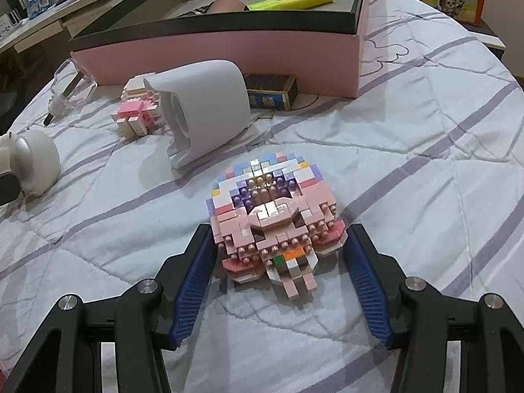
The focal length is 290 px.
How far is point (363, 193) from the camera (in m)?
0.128
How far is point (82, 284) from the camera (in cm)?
11.1
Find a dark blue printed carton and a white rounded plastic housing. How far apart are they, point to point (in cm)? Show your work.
Dark blue printed carton: at (270, 90), depth ≈ 17.2 cm
White rounded plastic housing: at (206, 111), depth ≈ 14.3 cm
Gap in the image plane ≈ 3.7 cm
Depth gap = 17.2 - 14.3 = 2.9 cm
Total distance = sqrt(gap in the image plane^2 + depth gap^2) = sqrt(3.7^2 + 2.9^2) = 4.7 cm
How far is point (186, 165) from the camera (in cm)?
15.6
